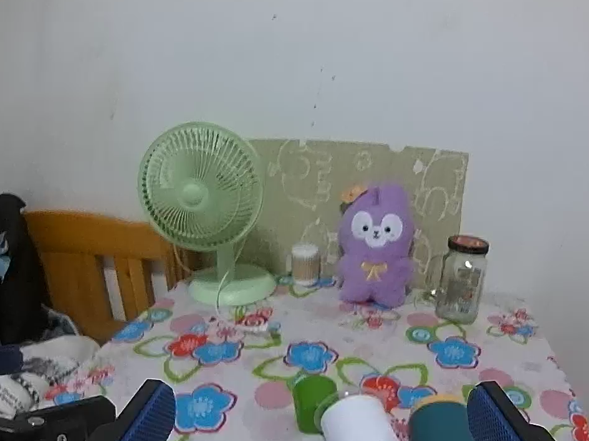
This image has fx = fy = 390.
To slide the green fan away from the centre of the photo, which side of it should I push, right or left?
right
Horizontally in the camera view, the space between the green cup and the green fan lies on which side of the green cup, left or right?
left
